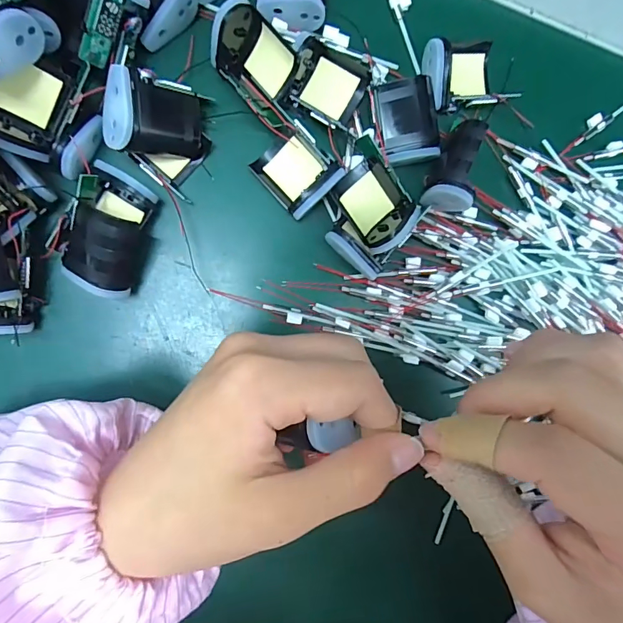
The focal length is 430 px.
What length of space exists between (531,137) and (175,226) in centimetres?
21.6

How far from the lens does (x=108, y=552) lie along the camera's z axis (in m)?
0.14

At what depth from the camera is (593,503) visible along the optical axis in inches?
4.75

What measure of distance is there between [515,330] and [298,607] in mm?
210

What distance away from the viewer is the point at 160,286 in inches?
9.53

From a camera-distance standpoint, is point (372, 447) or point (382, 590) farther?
point (382, 590)

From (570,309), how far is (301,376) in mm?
192

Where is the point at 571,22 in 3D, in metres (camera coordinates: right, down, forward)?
(0.159, -0.177, 0.263)

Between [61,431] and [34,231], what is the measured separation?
12.3cm

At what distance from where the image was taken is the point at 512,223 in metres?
0.25

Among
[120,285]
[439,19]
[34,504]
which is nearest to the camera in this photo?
[34,504]

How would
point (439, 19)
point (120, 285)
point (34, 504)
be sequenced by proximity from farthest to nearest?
point (439, 19), point (120, 285), point (34, 504)

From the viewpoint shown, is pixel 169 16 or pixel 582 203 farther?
pixel 582 203

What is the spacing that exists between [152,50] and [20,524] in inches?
8.96

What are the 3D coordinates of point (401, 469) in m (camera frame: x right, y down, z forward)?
(0.031, 0.054, 0.147)

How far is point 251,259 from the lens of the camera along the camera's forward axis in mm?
257

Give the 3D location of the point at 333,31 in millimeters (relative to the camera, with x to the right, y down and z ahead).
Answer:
(12, -156, 240)

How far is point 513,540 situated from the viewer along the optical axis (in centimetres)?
14.5

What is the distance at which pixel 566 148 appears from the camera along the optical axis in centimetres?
26.1

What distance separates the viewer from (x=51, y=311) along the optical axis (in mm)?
230

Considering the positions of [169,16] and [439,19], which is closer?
[169,16]

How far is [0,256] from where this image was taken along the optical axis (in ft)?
0.66

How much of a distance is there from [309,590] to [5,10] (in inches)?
12.99
